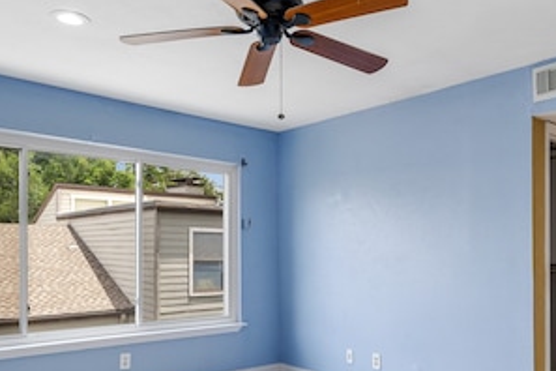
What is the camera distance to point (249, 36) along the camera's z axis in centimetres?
305

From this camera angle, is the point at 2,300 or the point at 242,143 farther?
the point at 242,143

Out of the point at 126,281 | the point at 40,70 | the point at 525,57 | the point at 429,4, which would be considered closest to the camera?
the point at 429,4

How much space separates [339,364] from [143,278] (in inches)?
75.0

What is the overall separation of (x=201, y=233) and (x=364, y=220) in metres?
1.65

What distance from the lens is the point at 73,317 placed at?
423cm

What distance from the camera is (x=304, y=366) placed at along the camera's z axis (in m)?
4.79

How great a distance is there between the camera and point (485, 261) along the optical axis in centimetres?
338

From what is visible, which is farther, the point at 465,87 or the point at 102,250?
the point at 102,250

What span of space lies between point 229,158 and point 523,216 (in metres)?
2.77

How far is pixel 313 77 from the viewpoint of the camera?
3659 mm

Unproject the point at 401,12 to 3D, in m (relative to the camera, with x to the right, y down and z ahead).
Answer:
(0.64, -0.86, 2.65)

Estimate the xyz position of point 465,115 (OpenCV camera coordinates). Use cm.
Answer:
(137, -49, 365)

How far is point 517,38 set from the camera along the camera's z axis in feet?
9.55

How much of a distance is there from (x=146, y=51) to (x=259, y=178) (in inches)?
84.0

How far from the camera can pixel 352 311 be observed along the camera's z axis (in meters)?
4.36

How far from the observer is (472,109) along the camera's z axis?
360cm

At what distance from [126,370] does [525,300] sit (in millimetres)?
3136

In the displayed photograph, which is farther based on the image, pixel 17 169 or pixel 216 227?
pixel 216 227

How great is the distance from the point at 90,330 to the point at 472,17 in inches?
141

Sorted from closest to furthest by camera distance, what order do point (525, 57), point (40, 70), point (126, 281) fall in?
point (525, 57) < point (40, 70) < point (126, 281)

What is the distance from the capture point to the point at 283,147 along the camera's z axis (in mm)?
5322

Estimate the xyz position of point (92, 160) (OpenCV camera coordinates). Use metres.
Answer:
(-1.49, -0.17, 4.37)
